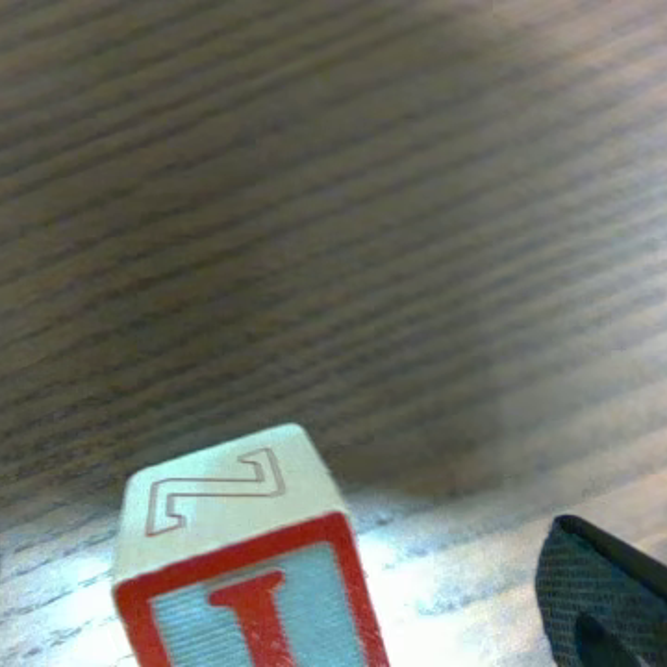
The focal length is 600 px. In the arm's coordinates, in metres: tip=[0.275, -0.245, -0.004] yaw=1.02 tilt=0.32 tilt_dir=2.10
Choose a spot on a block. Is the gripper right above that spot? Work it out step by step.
Block: pixel (241, 586)
Going straight down, the gripper lands at: (254, 546)
Offset right in the picture ~ -0.006 m
Offset up in the picture ~ 0.009 m (measured in the arm's xy plane; from this camera angle, the point appears below the landing spot)
Picture right, in the arm's axes = (cos(yaw), sin(yaw)) = (cos(1.02), sin(1.02)) = (0.523, 0.852)
Picture up, in the arm's axes = (-sin(yaw), cos(yaw)) = (-0.852, 0.523)
Move = offset right * picture right + offset up * picture up = -0.006 * (0.523, 0.852) + 0.009 * (-0.852, 0.523) = (-0.011, 0.000) m
Target = tip + move = (0.275, -0.245) + (-0.011, 0.000) = (0.264, -0.245) m
Length of the move = sqrt((-0.011)**2 + 0.000**2) = 0.011 m
Lined up (within 0.02 m)? 0.011 < 0.02, so yes
